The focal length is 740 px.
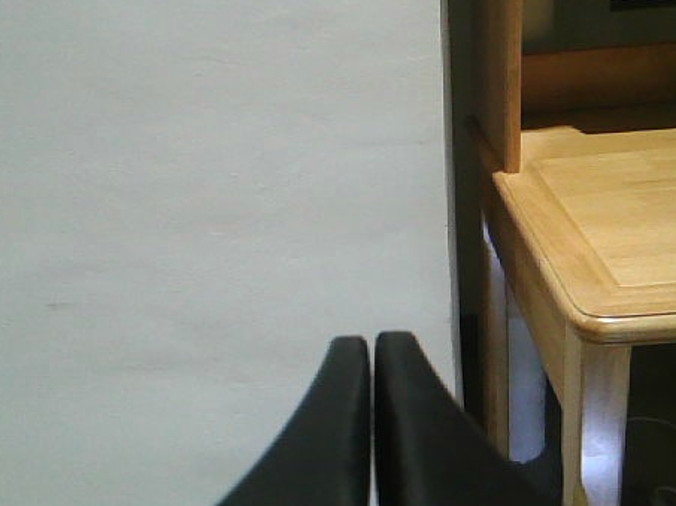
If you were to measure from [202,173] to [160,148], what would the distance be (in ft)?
0.163

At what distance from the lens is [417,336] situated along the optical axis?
0.875 m

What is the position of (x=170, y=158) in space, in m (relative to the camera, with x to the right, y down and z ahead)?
(-0.175, -0.099, 0.784)

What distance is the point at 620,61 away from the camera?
0.948m

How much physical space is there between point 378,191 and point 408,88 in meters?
0.117

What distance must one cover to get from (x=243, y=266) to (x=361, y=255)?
13.3 centimetres

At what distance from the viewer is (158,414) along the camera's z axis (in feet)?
3.052

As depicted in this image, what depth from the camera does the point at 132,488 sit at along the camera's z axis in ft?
3.231

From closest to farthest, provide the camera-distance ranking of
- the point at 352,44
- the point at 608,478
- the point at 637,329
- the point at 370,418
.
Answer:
the point at 370,418 → the point at 637,329 → the point at 608,478 → the point at 352,44

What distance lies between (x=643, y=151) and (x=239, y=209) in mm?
450

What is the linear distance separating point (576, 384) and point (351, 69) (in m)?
0.371

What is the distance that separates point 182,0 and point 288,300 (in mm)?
346

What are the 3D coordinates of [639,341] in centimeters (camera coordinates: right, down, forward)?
(21.2, 6.2, 52.2)

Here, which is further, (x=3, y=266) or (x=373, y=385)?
(x=3, y=266)

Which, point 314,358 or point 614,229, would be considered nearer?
point 614,229

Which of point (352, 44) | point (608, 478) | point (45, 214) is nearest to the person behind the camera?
point (608, 478)

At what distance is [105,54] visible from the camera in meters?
0.736

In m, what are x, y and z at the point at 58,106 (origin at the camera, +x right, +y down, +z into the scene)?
(-0.283, -0.149, 0.761)

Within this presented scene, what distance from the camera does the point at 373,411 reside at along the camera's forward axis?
0.333ft

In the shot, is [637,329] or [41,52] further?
[41,52]

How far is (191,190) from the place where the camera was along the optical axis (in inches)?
31.46

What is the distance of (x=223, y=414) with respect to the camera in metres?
0.931

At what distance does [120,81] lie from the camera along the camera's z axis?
0.748m
